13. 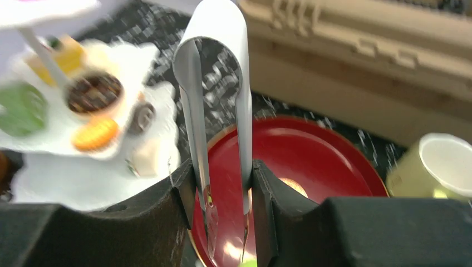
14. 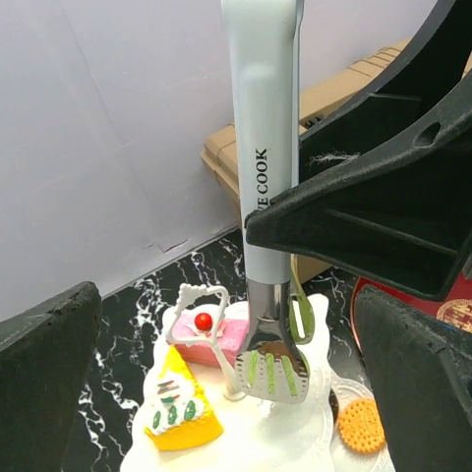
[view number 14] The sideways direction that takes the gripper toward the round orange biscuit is right.
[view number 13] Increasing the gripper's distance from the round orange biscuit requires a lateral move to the right.
